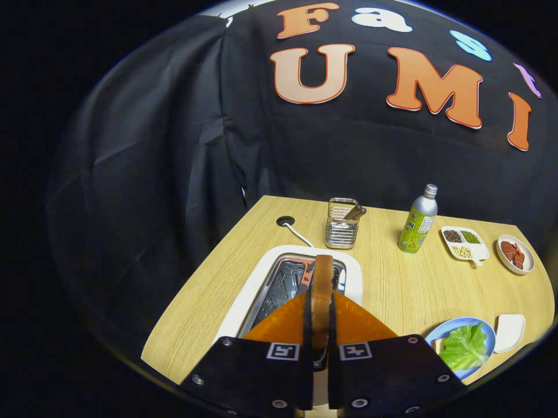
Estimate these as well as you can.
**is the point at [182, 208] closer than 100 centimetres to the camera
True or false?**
True

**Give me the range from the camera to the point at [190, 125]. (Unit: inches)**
24.0

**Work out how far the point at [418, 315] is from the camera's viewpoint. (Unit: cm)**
22.5

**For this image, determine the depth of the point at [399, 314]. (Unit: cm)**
24.1

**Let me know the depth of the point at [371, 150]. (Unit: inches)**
22.6

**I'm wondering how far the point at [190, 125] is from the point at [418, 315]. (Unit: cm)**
92.6

